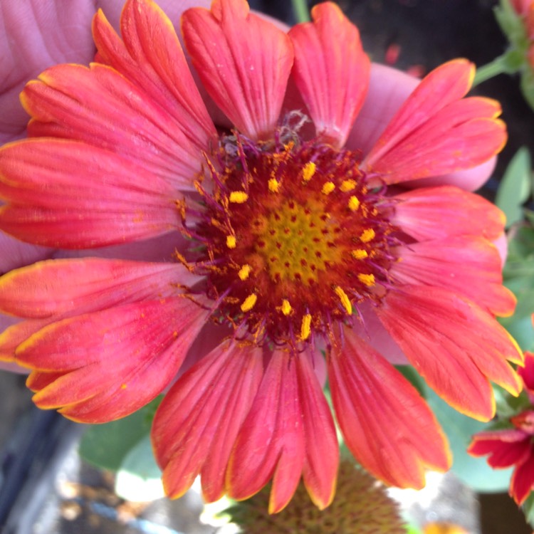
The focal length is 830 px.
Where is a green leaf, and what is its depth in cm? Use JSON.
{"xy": [460, 446], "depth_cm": 16.7}
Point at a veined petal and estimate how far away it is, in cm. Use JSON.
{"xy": [111, 357], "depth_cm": 11.3}
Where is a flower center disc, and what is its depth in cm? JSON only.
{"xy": [292, 237], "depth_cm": 12.6}
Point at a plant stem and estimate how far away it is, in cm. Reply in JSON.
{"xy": [493, 70], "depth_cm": 15.1}
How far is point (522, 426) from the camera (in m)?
0.133
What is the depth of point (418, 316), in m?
0.131
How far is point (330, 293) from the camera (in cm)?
12.9
